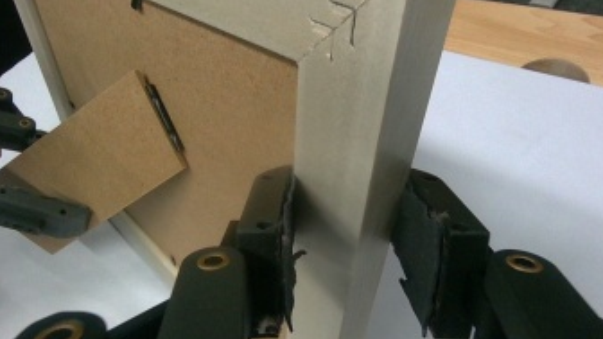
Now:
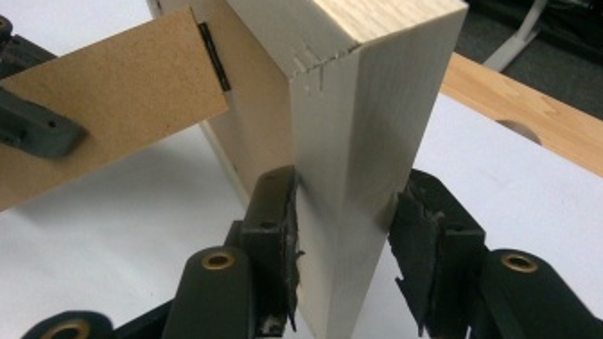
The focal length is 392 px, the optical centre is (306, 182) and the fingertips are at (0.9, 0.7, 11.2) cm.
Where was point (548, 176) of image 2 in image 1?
[595, 118]
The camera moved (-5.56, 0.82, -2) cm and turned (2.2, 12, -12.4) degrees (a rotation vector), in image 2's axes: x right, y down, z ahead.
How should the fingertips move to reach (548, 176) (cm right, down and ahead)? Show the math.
In image 1: (595, 118)
Lens distortion: small
With the camera's turn undone = (595, 118) rotated by (-2.2, -12, 12.4) degrees = (488, 188)
Parallax in x = 488 - 548 = -60 px
Pixels from centre = 488 - 306 = 182 px
Depth = (focal length * move right - pixels from centre * move ahead) / parallax = (392 * (-5.56) - 182 * (-2)) / (-60) = (-2179.52 - (-364)) / (-60) = -1815.52 / (-60) = 30.3 cm
Right of the camera ≈ 18.9 cm
Down from the camera ≈ -0.4 cm
From the fingertips = (right, down, depth) - fingertips = (18.9, -0.4, 30.3) - (0.9, 0.7, 11.2) = (18.0, -1.1, 19.1) cm
If I closed now, would that point be between the fingertips? no
